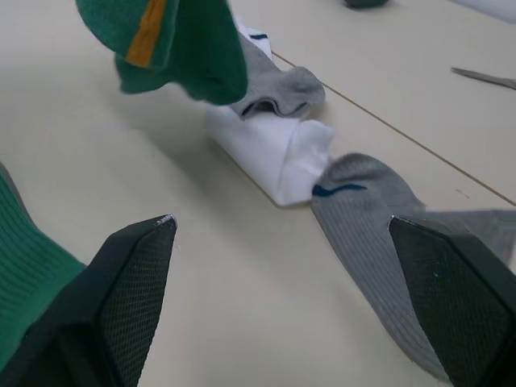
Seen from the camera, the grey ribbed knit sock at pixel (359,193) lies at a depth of 0.222 m.
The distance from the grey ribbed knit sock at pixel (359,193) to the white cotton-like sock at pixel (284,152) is 0.061 m.
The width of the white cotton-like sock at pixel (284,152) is 0.080 m.
